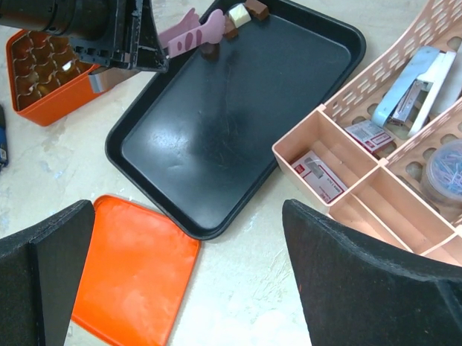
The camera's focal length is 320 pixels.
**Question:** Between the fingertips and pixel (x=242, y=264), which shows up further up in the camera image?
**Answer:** the fingertips

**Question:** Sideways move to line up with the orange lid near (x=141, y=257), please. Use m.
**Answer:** left 0.068

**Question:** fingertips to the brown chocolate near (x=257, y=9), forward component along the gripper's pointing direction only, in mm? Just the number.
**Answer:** 401

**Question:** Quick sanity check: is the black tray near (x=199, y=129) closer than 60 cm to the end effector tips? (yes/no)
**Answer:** yes

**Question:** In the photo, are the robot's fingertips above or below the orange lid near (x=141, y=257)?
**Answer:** above

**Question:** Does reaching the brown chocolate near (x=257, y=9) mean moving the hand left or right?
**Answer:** right

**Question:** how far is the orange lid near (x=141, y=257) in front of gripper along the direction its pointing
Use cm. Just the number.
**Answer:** 11.0

